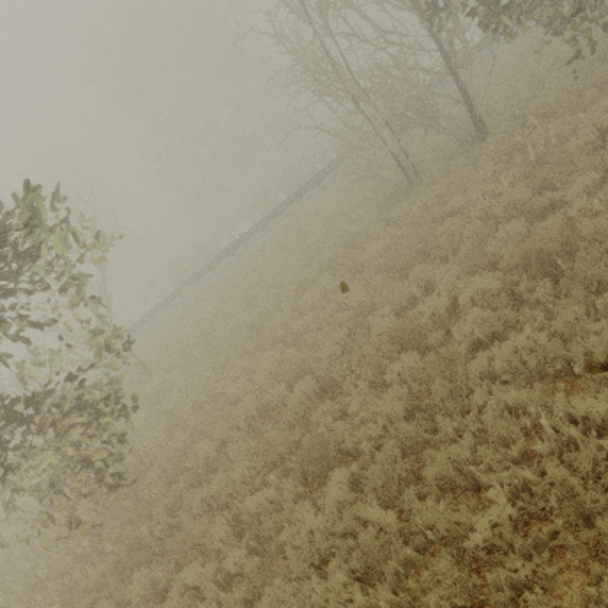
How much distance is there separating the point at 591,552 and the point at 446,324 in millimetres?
4929

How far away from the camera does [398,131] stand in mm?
15593

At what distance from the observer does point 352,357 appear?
10004 millimetres

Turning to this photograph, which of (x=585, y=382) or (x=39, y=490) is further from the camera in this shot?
(x=39, y=490)

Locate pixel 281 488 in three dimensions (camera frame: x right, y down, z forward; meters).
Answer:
(-0.32, 2.62, 7.76)

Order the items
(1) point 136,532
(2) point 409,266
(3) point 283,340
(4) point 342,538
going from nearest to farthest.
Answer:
(4) point 342,538, (1) point 136,532, (2) point 409,266, (3) point 283,340

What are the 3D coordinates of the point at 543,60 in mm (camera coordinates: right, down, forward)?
(6115, -6230, 17905)

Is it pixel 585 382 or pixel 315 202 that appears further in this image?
pixel 315 202

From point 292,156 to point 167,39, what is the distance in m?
12.9

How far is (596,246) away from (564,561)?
4.72 metres

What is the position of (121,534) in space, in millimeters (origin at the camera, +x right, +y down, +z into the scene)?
(-3463, 4396, 9835)

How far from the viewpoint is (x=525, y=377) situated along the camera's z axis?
282 inches

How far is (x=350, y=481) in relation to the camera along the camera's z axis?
24.1 ft

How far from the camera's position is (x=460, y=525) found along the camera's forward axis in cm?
542

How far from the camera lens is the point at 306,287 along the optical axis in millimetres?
15120

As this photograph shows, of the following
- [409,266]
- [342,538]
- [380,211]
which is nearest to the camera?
[342,538]

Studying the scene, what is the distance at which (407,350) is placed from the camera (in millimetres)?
9312

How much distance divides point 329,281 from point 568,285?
6.86 meters

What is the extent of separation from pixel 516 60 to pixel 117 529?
19.8 meters

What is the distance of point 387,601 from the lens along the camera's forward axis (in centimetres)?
519

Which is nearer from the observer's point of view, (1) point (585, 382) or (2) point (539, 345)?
(1) point (585, 382)
